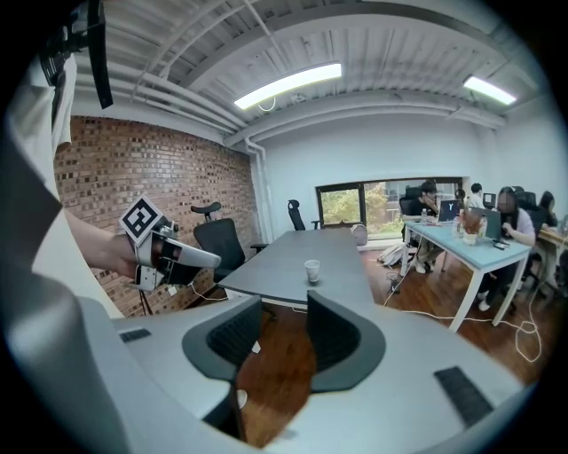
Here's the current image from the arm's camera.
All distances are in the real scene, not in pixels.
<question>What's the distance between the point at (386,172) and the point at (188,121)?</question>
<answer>3.4m</answer>
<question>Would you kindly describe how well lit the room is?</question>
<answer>Brightly lit, with ceiling lights and daylight</answer>
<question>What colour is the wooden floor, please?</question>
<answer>Reddish brown</answer>
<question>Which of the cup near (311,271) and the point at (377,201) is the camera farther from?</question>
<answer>the point at (377,201)</answer>
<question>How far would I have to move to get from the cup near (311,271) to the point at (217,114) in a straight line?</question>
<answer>2.3m</answer>
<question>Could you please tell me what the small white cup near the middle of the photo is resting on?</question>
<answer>It is resting on the grey table.</answer>
